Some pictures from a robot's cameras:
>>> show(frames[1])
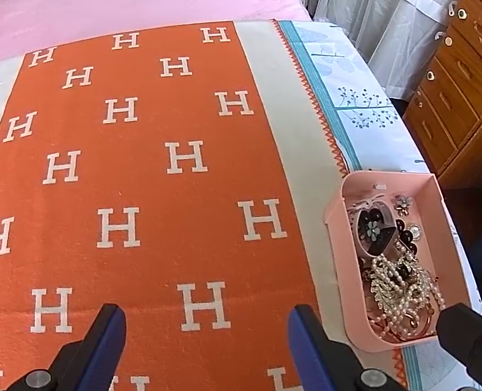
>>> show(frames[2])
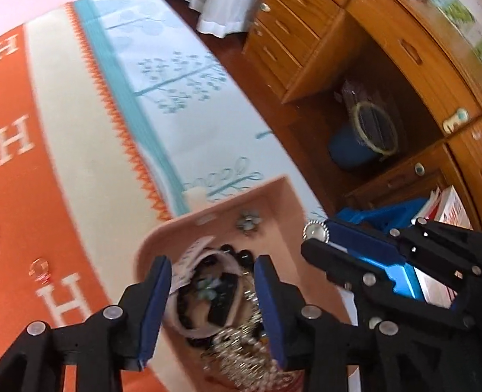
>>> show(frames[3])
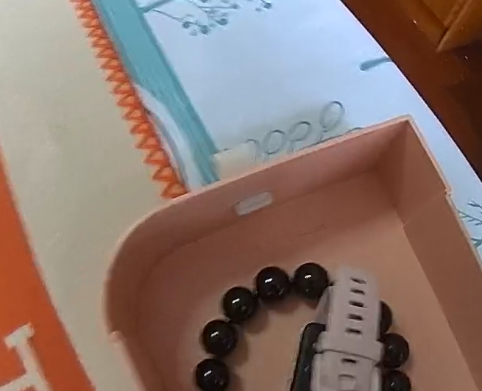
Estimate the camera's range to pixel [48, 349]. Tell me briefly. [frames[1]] The depth is 274 millimeters.
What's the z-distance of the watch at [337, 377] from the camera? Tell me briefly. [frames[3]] Somewhere near 140 millimeters.
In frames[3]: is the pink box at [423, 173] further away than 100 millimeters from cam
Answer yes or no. yes
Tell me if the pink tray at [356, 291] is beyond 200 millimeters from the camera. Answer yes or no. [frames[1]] yes
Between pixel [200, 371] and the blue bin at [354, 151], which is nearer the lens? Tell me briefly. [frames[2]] pixel [200, 371]
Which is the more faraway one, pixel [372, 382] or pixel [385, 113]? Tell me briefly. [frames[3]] I'd go with pixel [385, 113].
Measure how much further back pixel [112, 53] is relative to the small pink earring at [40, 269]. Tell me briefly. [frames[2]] Looks like 82 millimeters.
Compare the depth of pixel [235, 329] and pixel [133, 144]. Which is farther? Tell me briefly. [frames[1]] Pixel [133, 144] sits farther back.
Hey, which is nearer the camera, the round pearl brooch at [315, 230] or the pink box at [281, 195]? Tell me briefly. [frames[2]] Looks like the round pearl brooch.
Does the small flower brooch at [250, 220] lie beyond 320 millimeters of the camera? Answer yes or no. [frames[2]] no
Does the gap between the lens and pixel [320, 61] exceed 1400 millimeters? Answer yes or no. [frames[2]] no
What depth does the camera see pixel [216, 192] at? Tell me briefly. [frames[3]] It's roughly 161 millimeters from the lens.
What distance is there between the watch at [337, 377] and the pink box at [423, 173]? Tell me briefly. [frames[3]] I'd say 87 millimeters.
